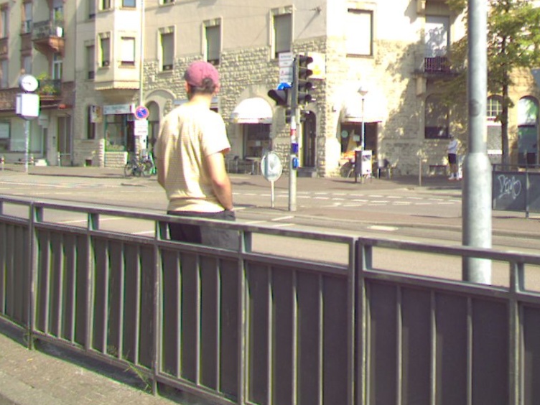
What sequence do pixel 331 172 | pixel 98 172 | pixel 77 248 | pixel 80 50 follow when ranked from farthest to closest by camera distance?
pixel 80 50, pixel 98 172, pixel 331 172, pixel 77 248

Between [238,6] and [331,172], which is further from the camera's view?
[238,6]

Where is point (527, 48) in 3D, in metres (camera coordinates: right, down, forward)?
(10.37, -5.98, 27.40)

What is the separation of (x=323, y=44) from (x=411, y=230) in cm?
1910

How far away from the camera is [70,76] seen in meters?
45.9

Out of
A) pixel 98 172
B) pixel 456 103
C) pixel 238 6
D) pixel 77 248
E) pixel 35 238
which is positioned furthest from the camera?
pixel 98 172

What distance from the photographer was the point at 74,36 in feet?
149

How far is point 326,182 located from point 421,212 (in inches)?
489

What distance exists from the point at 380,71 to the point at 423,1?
3534mm

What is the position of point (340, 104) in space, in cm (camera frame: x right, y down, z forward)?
(303, -404, 3023)

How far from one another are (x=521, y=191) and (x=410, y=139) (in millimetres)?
18484

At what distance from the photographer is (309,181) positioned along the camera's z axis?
29.6 m

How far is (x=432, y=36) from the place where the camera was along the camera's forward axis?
3096 cm

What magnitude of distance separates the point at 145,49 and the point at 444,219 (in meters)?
28.8

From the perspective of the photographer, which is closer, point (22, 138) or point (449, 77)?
point (449, 77)

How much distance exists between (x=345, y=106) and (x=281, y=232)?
18.1 meters

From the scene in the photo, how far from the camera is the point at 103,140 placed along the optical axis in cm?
4307

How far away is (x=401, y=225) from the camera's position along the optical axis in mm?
12557

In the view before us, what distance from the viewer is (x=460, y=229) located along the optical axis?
38.2 feet

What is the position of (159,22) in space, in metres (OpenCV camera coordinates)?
(-5.80, -9.31, 38.75)

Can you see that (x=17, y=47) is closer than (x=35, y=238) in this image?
No

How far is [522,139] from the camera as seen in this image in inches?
1240

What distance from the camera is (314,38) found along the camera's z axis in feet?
99.6
